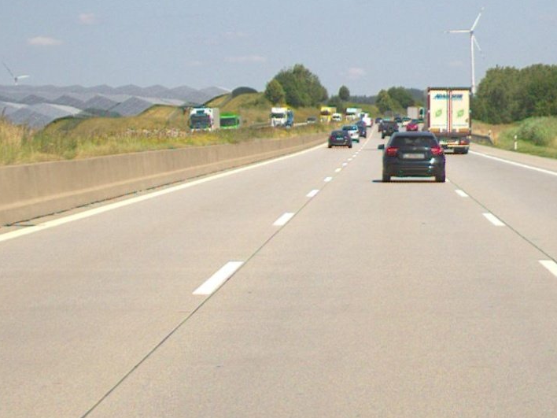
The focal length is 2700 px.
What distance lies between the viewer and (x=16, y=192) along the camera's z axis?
1632 inches

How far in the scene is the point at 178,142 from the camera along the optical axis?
72296 mm

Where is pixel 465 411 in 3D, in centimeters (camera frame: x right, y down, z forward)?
(98, 106, 1422)

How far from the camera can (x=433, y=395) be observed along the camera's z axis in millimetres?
15032

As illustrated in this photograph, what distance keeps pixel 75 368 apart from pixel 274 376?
1.32 metres

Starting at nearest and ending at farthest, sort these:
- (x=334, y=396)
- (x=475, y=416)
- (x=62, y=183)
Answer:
(x=475, y=416) → (x=334, y=396) → (x=62, y=183)

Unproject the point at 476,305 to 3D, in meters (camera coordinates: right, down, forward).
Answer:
(1.64, 0.80, 22.34)

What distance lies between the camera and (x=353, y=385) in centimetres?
1562

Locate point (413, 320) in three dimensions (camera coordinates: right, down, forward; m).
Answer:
(1.04, 0.85, 20.71)

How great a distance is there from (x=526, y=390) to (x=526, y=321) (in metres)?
5.42

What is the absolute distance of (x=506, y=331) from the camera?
19.7m

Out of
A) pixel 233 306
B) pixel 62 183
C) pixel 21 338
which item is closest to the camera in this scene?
pixel 21 338

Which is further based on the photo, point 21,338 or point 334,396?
point 21,338

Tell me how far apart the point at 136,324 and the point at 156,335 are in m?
0.99

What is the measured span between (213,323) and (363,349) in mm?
2301

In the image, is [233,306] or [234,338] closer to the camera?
[234,338]

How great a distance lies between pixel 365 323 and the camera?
66.2 feet

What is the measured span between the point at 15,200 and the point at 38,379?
2509 centimetres

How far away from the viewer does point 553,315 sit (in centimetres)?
2127

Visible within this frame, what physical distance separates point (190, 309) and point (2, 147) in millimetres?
20011

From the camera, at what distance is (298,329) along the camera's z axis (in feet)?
65.1

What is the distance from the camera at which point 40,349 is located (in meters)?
18.1

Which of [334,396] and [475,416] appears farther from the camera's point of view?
[334,396]
